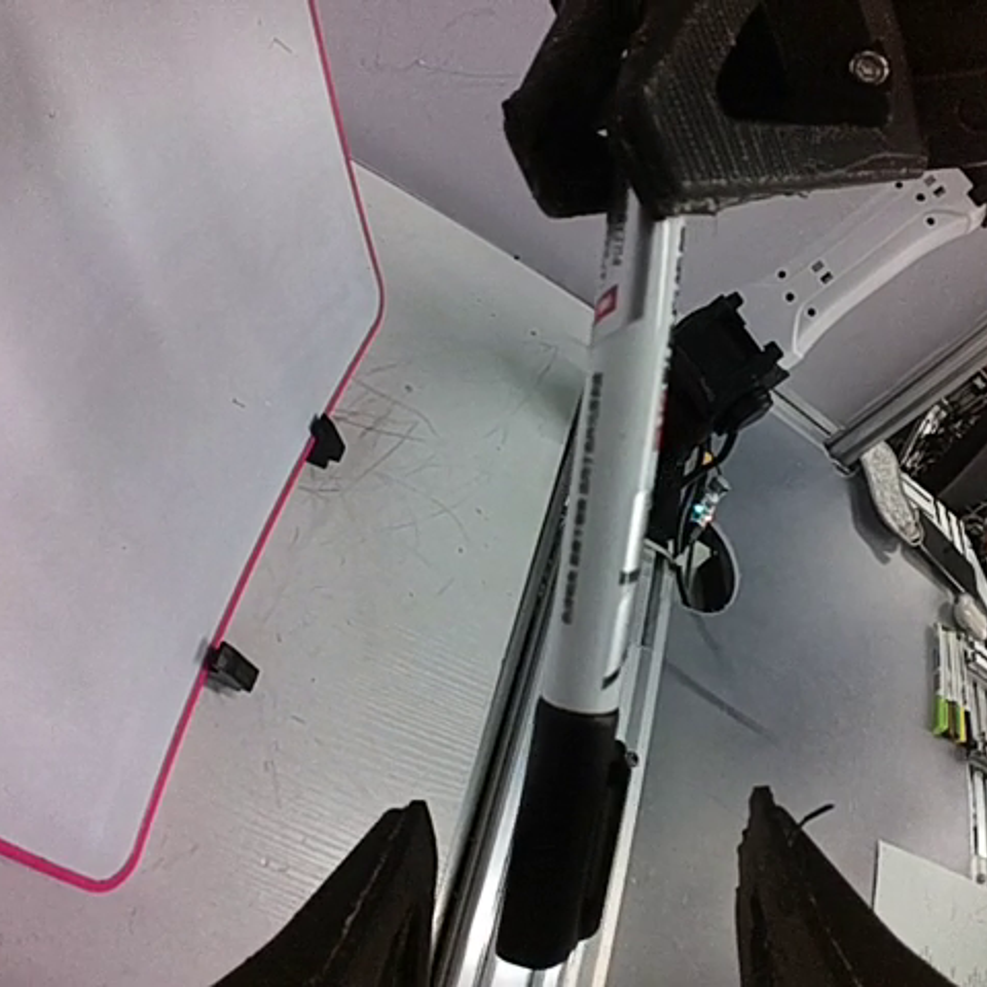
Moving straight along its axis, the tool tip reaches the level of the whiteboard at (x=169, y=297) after 20 cm.
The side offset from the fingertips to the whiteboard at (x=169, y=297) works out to 18 cm left.
